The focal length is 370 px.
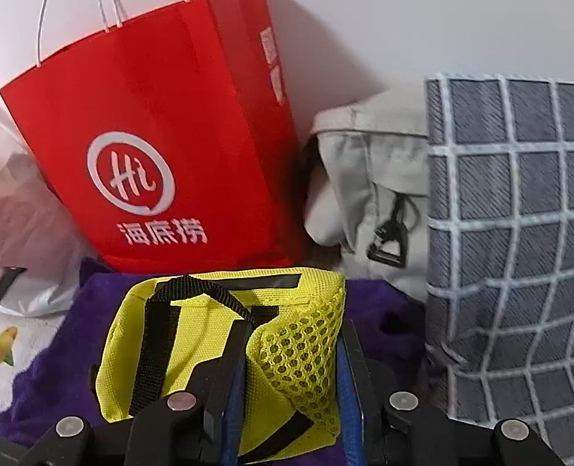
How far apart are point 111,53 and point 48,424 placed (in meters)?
0.328

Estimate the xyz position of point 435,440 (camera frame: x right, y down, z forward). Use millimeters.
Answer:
(29, 40, 60)

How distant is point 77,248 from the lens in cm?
39.2

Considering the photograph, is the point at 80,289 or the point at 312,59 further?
the point at 80,289

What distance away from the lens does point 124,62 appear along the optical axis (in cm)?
22.3

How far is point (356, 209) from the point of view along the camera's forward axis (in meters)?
0.291

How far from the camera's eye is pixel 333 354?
4.06 inches

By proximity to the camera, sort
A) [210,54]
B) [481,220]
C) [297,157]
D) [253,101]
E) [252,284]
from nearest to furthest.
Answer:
[252,284] < [481,220] < [210,54] < [253,101] < [297,157]

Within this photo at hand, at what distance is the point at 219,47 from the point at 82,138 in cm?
14.7

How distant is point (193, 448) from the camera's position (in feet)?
0.209

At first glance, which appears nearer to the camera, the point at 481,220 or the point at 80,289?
the point at 481,220

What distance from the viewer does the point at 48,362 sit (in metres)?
0.303

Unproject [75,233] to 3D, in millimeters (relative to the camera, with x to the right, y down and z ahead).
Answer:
(-254, 0, 393)

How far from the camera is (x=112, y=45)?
0.708 feet

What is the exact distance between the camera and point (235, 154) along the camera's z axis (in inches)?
10.41

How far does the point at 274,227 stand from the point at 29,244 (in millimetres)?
280

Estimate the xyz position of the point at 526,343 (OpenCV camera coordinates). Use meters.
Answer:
(0.176, 0.081, 0.222)

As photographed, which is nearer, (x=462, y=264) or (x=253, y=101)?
(x=462, y=264)

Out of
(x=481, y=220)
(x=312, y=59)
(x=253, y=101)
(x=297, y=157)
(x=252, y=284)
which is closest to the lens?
(x=252, y=284)

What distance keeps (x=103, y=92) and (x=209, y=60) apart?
3.58 inches

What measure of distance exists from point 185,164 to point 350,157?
0.408 ft

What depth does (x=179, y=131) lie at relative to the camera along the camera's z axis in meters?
0.255
